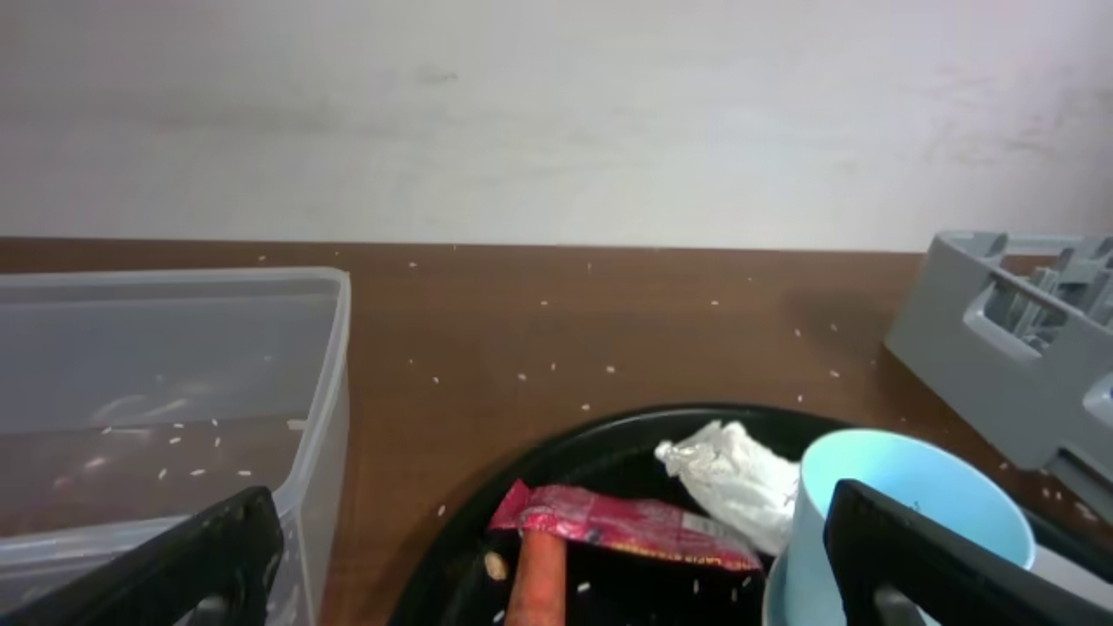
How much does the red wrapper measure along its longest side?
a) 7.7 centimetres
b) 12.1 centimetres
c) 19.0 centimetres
b

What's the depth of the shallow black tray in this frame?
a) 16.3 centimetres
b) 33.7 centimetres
b

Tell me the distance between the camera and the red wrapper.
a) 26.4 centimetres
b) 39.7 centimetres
a

